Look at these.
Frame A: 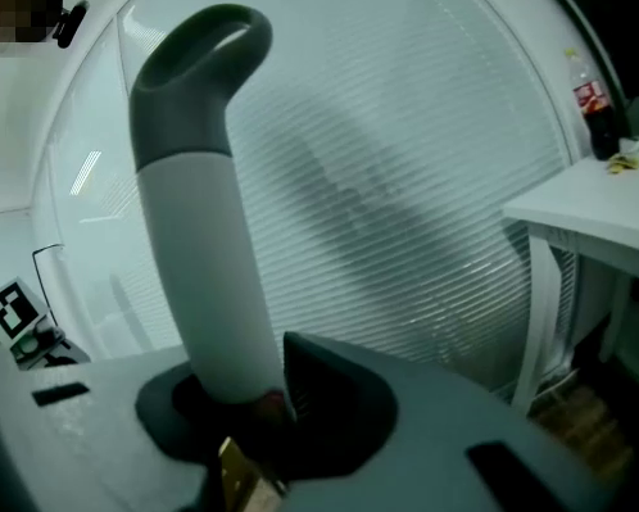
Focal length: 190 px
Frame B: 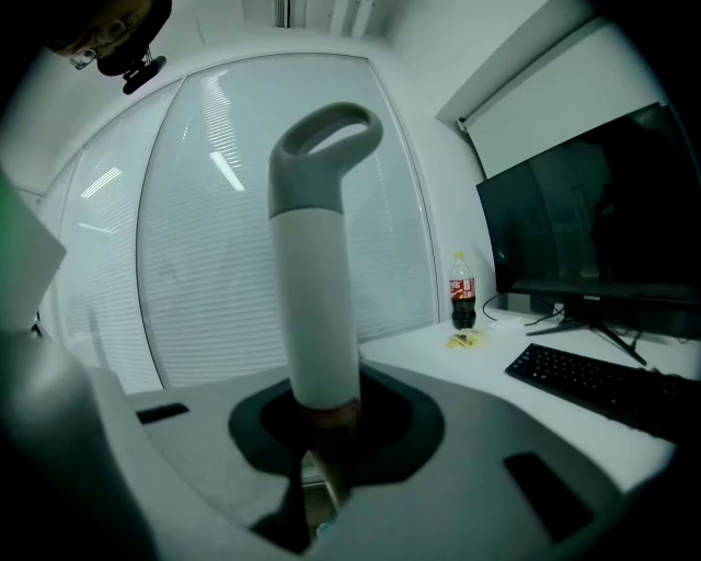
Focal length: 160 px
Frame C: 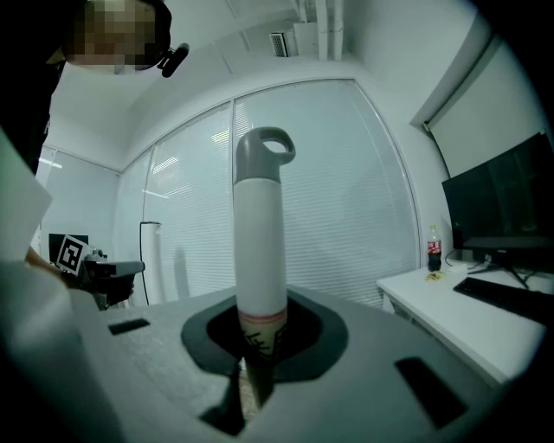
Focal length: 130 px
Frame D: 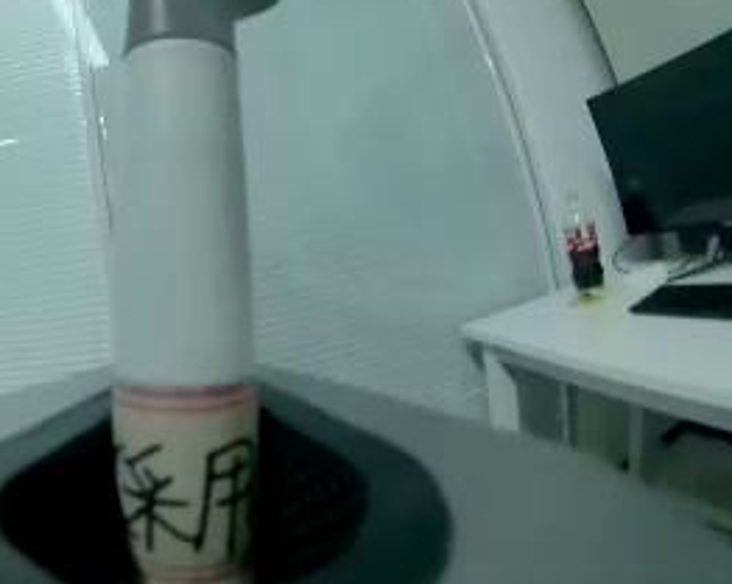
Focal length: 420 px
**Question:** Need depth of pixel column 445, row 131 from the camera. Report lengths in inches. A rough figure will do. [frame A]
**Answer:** 14

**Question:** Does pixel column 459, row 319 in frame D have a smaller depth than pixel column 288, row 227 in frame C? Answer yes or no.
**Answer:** No

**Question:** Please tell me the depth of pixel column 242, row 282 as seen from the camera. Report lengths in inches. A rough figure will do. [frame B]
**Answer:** 19

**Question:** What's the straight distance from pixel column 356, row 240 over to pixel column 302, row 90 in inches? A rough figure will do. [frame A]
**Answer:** 14

